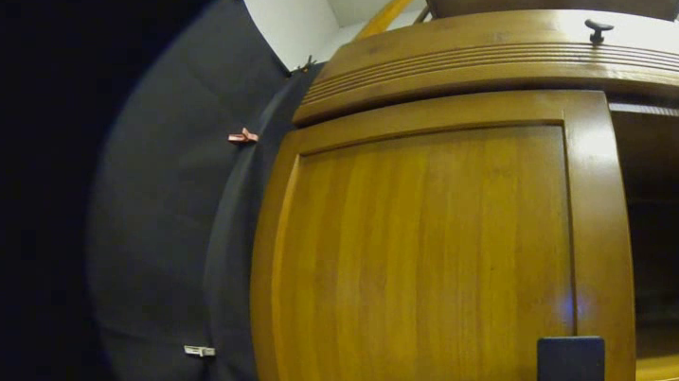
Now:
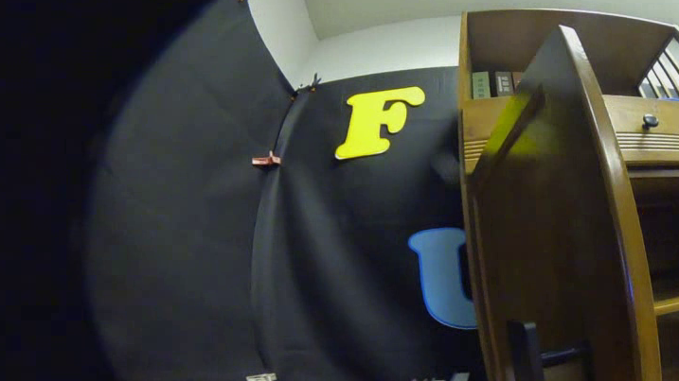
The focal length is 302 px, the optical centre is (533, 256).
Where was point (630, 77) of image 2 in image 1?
hidden
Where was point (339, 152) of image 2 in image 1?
hidden
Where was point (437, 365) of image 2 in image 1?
hidden
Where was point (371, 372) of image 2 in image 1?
hidden
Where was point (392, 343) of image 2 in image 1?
hidden
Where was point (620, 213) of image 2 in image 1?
moved
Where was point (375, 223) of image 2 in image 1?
hidden
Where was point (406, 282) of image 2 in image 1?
hidden
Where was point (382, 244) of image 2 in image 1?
hidden
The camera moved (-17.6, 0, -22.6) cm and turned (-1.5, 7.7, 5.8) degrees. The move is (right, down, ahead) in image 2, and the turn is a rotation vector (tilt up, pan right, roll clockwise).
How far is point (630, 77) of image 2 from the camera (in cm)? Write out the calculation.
In image 1: hidden, so can't triangulate
Depth ≈ 81.6 cm
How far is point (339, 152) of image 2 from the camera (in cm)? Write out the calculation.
In image 1: hidden, so can't triangulate
Depth ≈ 75.0 cm
